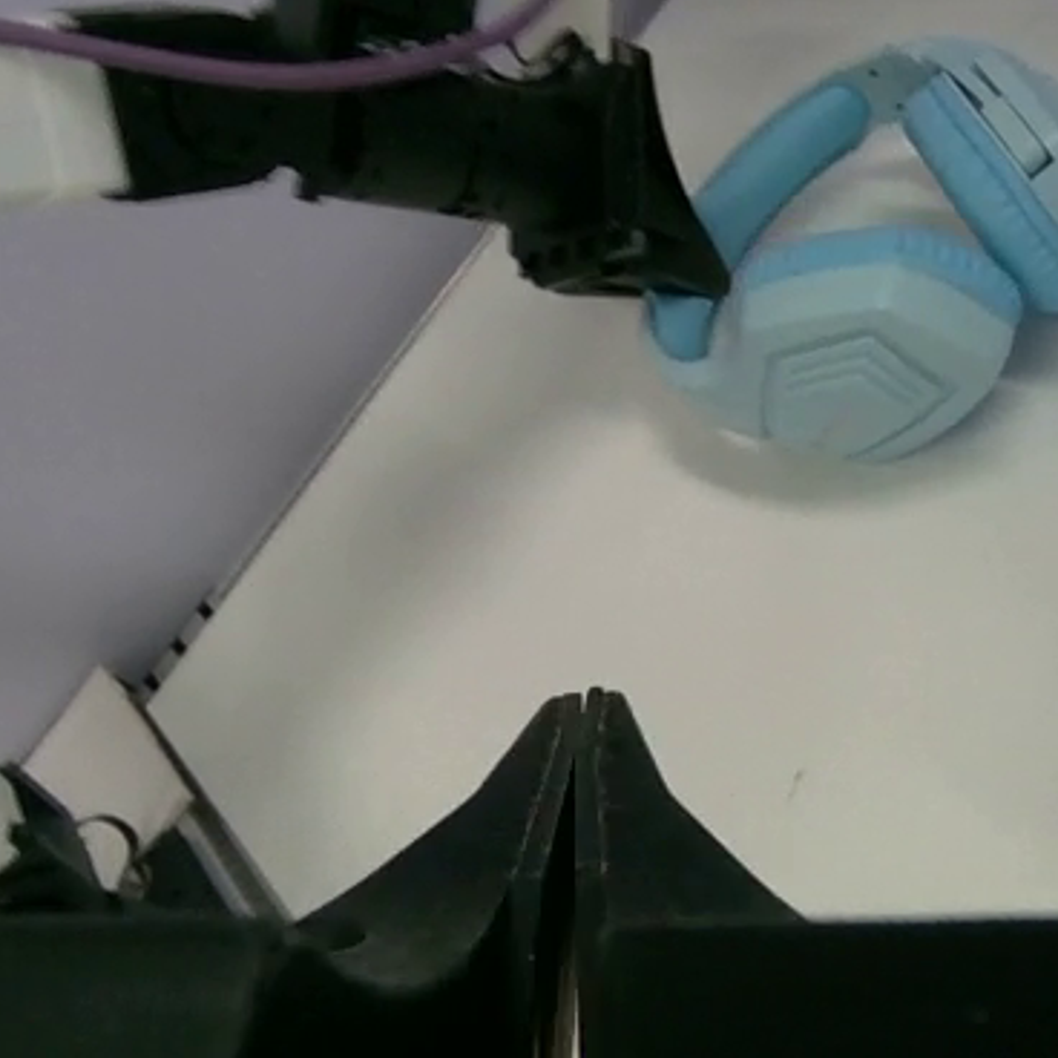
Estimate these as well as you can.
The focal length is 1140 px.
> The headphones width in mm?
178 mm
